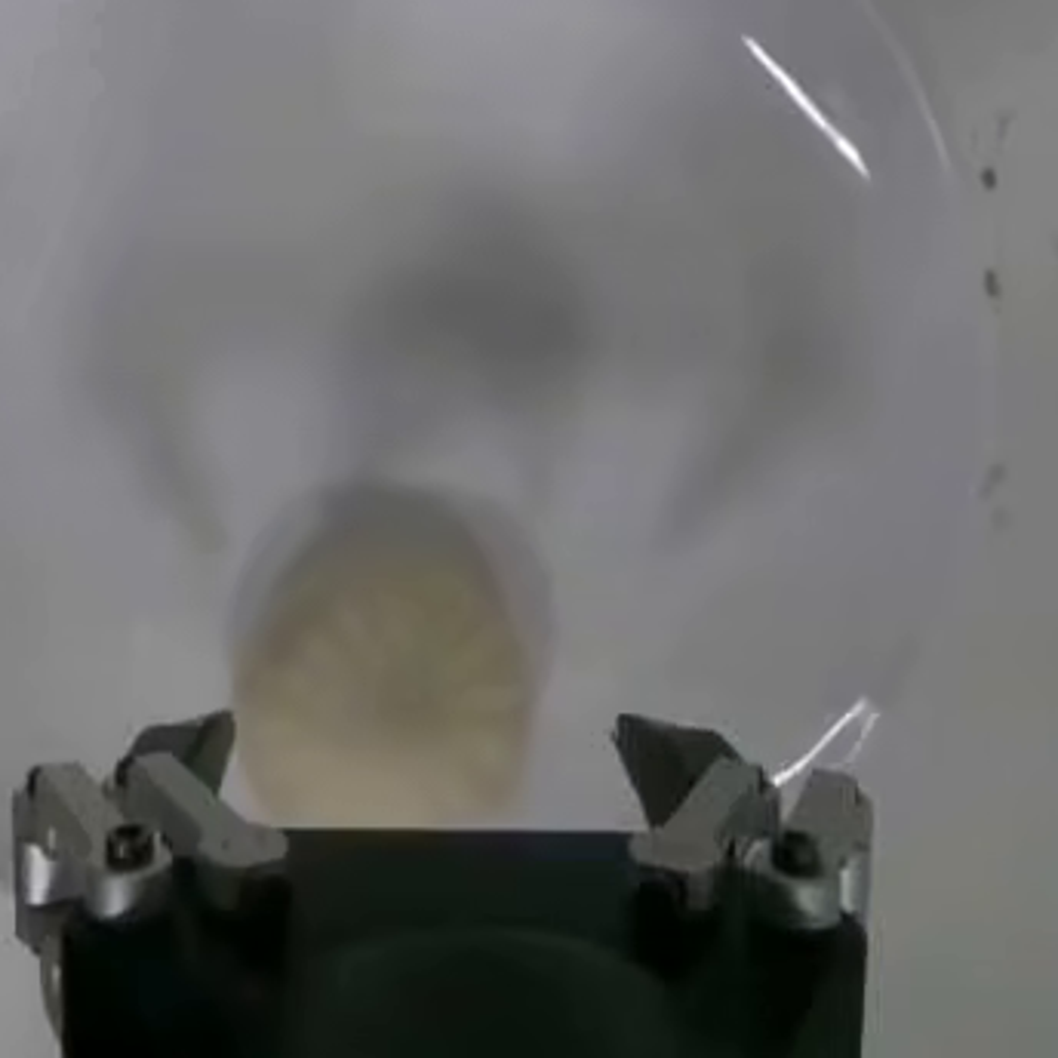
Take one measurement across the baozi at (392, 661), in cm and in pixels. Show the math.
True span ≈ 8.0 cm
Edges: (235, 661), (530, 661)
Apparent span = 530 − 235 = 295 px
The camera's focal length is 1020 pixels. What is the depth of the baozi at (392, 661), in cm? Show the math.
Depth = focal length × true span ÷ apparent span = 1020 × 8.0 ÷ 295 = 27.7 cm
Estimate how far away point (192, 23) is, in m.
0.26
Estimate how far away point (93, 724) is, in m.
0.27
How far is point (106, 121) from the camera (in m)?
0.26
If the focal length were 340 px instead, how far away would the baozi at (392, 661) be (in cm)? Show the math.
Depth = focal length × true span ÷ apparent span = 340 × 8.0 ÷ 295 = 9.2 cm
